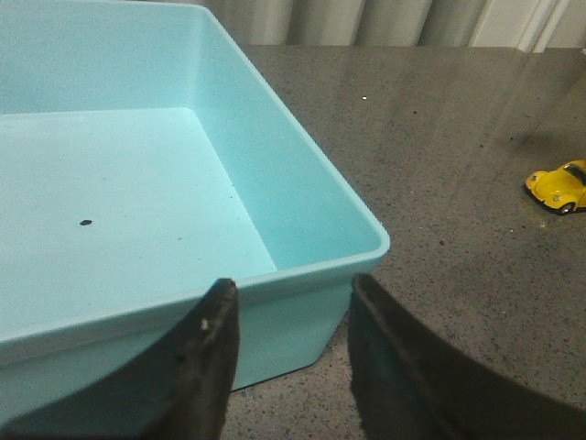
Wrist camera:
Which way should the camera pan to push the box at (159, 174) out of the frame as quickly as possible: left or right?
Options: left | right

right

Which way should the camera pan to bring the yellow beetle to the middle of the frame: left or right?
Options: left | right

right

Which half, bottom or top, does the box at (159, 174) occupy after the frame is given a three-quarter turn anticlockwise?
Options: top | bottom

top

